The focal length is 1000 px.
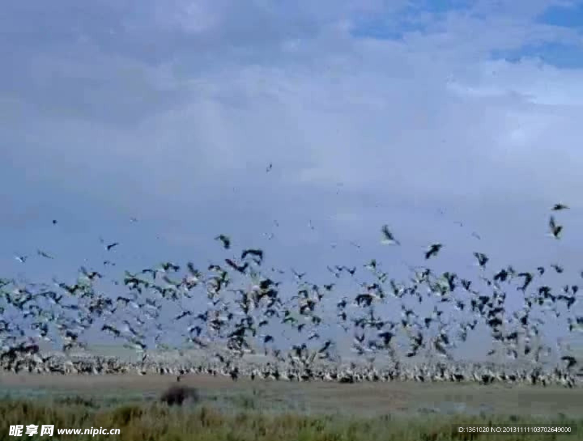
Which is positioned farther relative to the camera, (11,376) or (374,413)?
(11,376)

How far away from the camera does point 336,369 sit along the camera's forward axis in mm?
36094

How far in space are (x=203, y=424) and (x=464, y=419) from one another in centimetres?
618

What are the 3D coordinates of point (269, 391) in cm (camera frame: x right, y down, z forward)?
(-69, 535, 3141)

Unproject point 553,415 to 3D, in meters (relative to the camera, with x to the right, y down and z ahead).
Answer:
(6.90, 5.14, 26.36)

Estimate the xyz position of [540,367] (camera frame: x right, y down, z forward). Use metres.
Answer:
(8.44, 5.01, 34.03)

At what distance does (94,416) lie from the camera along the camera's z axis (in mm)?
20812

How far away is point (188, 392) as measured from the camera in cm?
2850

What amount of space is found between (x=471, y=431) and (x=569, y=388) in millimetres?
11891

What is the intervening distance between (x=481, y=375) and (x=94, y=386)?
13.4 meters

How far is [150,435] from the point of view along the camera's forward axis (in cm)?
1905

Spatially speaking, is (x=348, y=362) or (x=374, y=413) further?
(x=348, y=362)

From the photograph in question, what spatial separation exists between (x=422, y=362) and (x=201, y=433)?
18283mm

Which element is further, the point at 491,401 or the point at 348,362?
the point at 348,362

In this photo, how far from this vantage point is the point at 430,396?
31.0 metres

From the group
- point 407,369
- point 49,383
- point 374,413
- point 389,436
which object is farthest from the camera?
point 407,369

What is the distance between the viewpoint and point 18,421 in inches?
767

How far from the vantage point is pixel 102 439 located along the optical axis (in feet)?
59.9

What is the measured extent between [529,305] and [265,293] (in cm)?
808

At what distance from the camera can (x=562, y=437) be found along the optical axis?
21594mm

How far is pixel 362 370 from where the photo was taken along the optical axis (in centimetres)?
3606

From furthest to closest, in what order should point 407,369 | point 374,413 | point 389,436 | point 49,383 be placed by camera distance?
point 407,369 → point 49,383 → point 374,413 → point 389,436

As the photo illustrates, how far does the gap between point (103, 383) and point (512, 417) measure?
13594 mm
